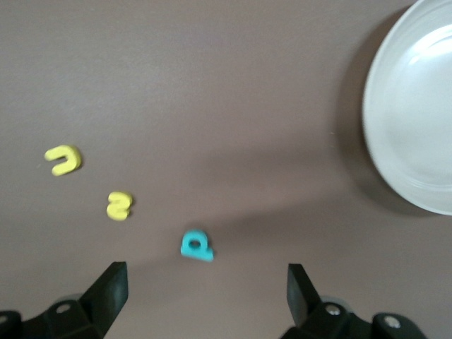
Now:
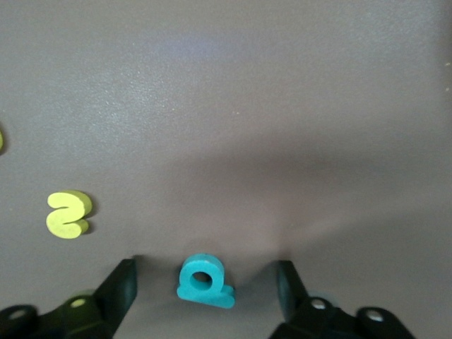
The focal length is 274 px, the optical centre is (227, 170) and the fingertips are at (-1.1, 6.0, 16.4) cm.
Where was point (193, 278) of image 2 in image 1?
[190, 243]
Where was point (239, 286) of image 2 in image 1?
[216, 248]
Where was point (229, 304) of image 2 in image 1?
[210, 259]
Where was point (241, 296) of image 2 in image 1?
[217, 253]
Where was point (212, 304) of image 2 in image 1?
[200, 259]
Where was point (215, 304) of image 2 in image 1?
[201, 258]
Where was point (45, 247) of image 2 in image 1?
[105, 226]
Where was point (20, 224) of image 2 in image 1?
[89, 211]
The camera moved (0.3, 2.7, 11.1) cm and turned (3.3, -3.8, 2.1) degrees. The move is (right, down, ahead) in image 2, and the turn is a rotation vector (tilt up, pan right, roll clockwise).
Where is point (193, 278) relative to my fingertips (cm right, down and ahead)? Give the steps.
In image 1: (190, 243)
Lens distortion: small
With the camera's turn undone = (190, 243) rotated by (-3.3, 3.8, -2.1) degrees = (211, 261)
Parallax in x = 211 - 193 = 18 px
Pixels from centre = 211 - 227 = -16 px
Depth = (focal length · move right - pixels from centre · move ahead) / parallax = (274 · 0.3 - (-16) · 11.1) / 18 = (82.2 - (-177.6)) / 18 = 259.8 / 18 = 14.4 cm
Right of the camera = (x - centre x) · depth / focal length = (193 - 227) · 14.4 / 274 = -1.8 cm
Down from the camera = (y - centre y) · depth / focal length = (278 - 170) · 14.4 / 274 = 5.7 cm
Offset = (right, down, depth) - fingertips = (-1.8, 5.7, 14.4) - (-1.1, 6.0, 16.4) = (-0.7, -0.3, -2.0) cm
Would the fingertips close on that exact spot? yes
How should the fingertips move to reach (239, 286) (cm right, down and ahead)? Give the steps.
In image 1: (216, 248)
Lens distortion: small
With the camera's turn undone = (216, 248) rotated by (-3.3, 3.8, -2.1) degrees = (237, 265)
Parallax in y = 265 - 286 = -21 px
Pixels from centre = 265 - 170 = 95 px
Depth = (focal length · move down - pixels from centre · move ahead) / parallax = (274 · 2.7 - 95 · 11.1) / (-21) = (739.8 - 1054.5) / (-21) = -314.7 / (-21) = 15.0 cm
Right of the camera = (x - centre x) · depth / focal length = (239 - 227) · 15.0 / 274 = 0.7 cm
Down from the camera = (y - centre y) · depth / focal length = (286 - 170) · 15.0 / 274 = 6.4 cm
Offset = (right, down, depth) - fingertips = (0.7, 6.4, 15.0) - (-1.1, 6.0, 16.4) = (1.8, 0.4, -1.4) cm
Would the fingertips close on that exact spot? yes
